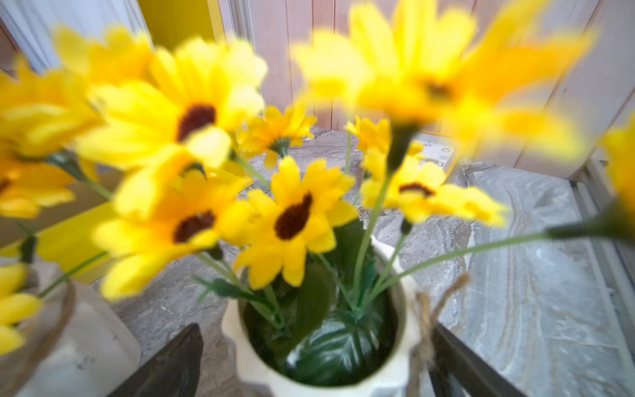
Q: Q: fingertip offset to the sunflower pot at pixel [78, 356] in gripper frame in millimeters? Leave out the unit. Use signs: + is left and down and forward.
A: [+110, +19, +0]
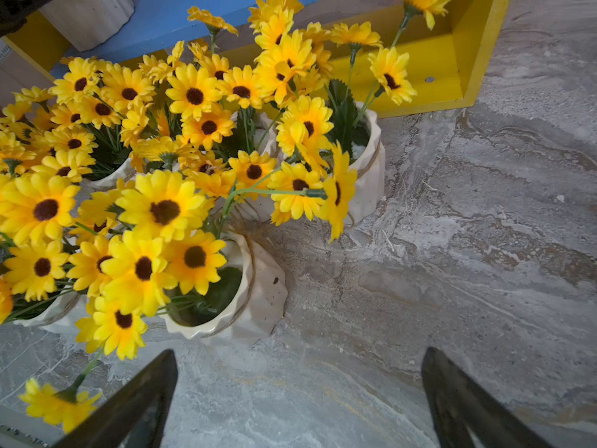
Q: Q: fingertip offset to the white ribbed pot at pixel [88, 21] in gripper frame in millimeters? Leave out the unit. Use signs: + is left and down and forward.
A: [+253, -153, +295]
